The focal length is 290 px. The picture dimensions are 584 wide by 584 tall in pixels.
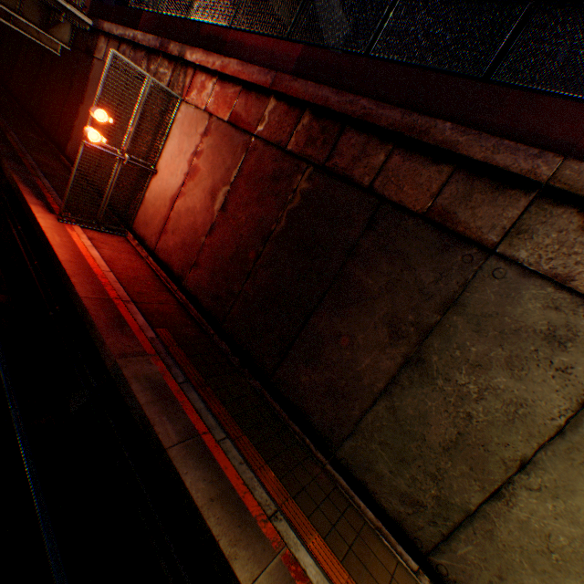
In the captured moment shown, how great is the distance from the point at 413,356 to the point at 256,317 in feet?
11.8

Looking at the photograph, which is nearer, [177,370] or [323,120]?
[177,370]

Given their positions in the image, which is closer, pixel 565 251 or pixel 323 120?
pixel 565 251

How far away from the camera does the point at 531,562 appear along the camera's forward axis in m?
4.02

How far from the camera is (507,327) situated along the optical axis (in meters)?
4.33

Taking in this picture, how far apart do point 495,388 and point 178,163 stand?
991 cm

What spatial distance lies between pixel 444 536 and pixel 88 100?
19438 mm

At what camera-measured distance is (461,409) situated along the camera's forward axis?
15.1 feet

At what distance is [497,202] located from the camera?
14.7 ft

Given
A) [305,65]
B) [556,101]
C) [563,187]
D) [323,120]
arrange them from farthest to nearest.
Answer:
1. [305,65]
2. [323,120]
3. [556,101]
4. [563,187]

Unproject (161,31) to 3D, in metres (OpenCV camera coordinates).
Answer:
(-4.77, -9.49, 10.63)

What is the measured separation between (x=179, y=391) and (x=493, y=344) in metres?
5.37

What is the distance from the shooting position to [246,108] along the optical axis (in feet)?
25.0

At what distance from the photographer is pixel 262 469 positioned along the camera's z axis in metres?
4.89

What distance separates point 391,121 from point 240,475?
6.57m

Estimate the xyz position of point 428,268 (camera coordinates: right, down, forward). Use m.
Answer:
(2.33, -0.40, 4.98)

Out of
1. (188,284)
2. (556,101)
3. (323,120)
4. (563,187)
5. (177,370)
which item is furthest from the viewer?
(188,284)

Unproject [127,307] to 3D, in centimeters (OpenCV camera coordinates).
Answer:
(-386, 35, 684)

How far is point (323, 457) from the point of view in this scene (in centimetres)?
569

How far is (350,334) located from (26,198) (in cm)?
1058

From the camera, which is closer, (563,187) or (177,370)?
(563,187)

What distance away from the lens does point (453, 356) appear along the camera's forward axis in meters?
4.70

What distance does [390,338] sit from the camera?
208 inches
